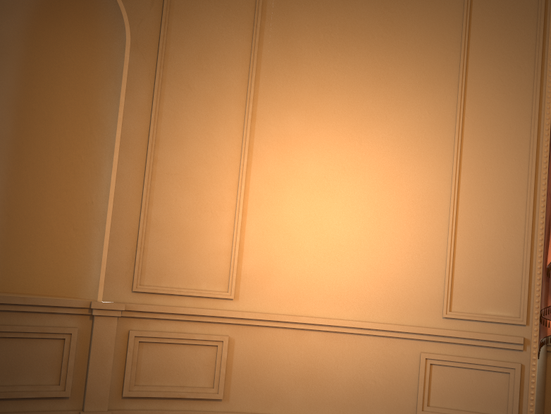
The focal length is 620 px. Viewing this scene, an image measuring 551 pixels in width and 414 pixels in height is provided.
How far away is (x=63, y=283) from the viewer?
4.46m

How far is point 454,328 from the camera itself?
4349 millimetres

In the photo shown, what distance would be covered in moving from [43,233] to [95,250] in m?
0.43

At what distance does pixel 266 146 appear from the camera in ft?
15.3

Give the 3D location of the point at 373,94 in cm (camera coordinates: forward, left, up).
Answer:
(471, -74, 84)

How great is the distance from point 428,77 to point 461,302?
1.69 meters

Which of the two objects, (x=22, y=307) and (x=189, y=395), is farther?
(x=189, y=395)

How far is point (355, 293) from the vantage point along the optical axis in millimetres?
4527

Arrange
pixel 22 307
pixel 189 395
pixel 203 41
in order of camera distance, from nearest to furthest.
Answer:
pixel 22 307, pixel 189 395, pixel 203 41

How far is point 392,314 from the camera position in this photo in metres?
4.47

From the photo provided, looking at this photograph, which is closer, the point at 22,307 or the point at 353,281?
the point at 22,307

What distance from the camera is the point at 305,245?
4.59 metres

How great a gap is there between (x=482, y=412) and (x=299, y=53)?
9.58ft

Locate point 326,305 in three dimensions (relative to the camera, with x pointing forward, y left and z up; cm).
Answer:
(453, -37, -72)

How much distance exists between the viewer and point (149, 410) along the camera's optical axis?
4.28 m

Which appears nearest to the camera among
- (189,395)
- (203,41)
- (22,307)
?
(22,307)

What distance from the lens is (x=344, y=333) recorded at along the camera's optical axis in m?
4.50

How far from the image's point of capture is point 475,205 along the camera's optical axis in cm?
443

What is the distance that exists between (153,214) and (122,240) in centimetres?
28

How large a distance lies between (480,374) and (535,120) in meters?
1.82

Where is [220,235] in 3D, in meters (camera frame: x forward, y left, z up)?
(4.53, 0.39, -0.21)

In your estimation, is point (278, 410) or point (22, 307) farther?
point (278, 410)

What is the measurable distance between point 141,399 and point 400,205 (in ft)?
7.50
